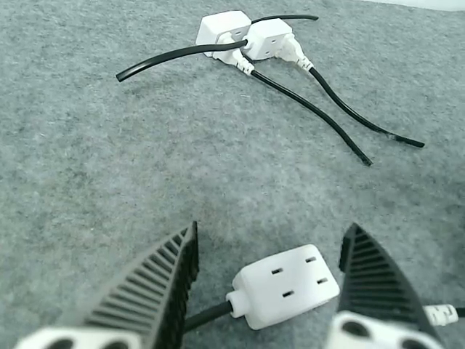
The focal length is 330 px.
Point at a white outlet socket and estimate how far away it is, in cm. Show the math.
Position in the image: (287, 286)
Edge pixels: (232, 306), (327, 268)
Size in the image = sqrt((327 - 232)^2 + (306 - 268)^2) = 102 px
Actual size ≈ 5.6 cm
Distance from the camera = focal length * actual size / size in the image = 330 * 5.6 / 102 = 18.1 cm
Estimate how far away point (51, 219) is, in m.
0.175
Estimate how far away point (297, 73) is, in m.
0.326
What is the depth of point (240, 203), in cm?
21.2
